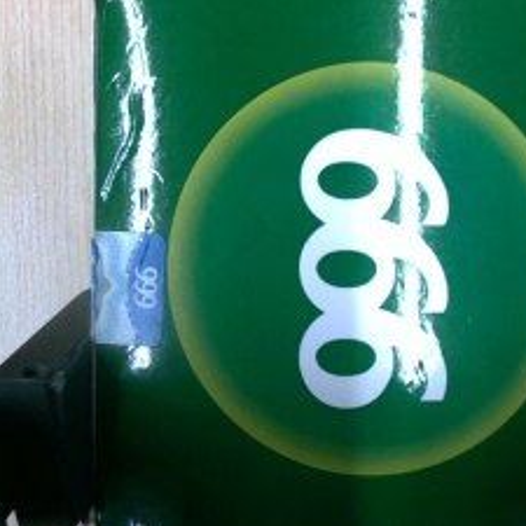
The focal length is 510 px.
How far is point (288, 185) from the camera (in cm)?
7.3
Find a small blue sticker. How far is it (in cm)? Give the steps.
Pixel: (127, 286)
Edges: (125, 344), (130, 232)
Size in the image = sqrt((130 - 125)**2 + (344 - 232)**2) = 112 px
Real size ~ 1.6 cm
Depth = focal length * real size / size in the image = 510 * 1.6 / 112 = 7.3 cm
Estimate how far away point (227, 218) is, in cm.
7.3
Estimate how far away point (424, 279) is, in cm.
7.4
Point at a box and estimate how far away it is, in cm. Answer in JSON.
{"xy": [363, 263], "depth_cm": 7.3}
